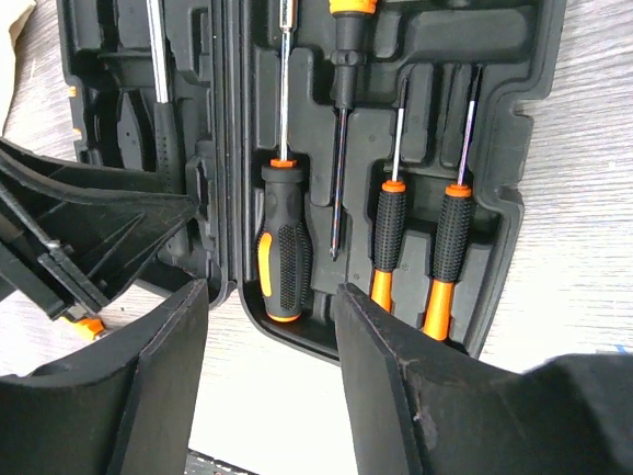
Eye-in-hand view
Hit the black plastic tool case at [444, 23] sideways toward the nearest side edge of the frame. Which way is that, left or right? Right
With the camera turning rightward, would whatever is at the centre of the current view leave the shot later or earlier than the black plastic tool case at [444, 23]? Earlier
